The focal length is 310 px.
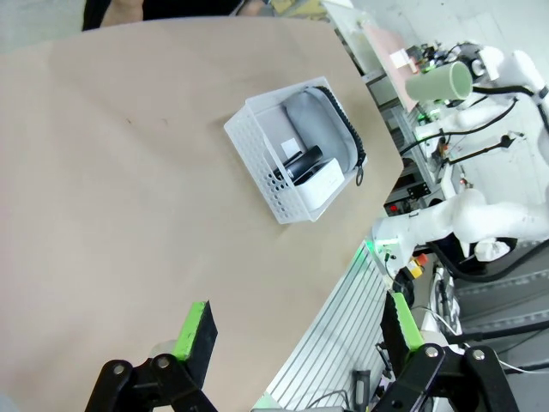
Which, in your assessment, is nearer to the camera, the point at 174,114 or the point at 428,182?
the point at 174,114

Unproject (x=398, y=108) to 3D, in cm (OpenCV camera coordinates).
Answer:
(73.7, -60.9, 169.1)

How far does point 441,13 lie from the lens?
2.243 meters

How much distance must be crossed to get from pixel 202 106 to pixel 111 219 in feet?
0.780

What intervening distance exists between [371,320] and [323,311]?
9.97 inches

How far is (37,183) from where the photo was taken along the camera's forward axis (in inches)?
10.86

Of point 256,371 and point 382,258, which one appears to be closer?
point 256,371

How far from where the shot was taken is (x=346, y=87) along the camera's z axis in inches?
34.62

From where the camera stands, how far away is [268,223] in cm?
51.5

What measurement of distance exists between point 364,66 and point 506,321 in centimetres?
223.8

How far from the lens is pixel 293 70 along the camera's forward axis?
69.3cm

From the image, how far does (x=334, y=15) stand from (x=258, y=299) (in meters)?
1.925

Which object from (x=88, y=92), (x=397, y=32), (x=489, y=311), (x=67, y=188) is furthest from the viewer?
(x=397, y=32)

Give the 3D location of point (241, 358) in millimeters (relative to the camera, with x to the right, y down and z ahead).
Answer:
(-48, 211, 411)

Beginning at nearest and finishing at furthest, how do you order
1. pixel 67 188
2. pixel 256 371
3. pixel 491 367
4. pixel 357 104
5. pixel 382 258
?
pixel 491 367, pixel 67 188, pixel 256 371, pixel 357 104, pixel 382 258

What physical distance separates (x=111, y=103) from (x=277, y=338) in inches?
16.76

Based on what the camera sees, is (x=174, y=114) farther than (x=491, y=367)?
Yes

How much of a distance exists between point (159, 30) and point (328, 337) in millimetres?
788

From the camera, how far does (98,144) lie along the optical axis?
13.36 inches

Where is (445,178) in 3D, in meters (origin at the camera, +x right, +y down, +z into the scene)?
(1.087, -0.203, 1.775)

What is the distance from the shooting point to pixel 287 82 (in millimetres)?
661

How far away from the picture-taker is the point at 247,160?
0.499m

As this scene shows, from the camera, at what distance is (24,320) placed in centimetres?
23.3
